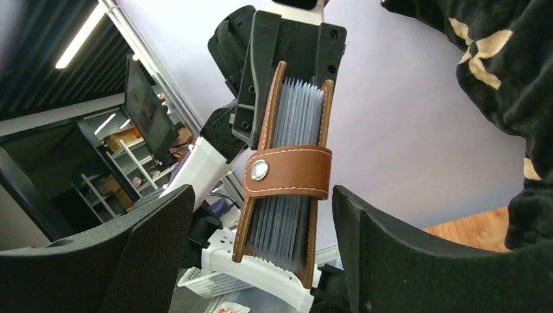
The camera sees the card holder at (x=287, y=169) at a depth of 5 inches.
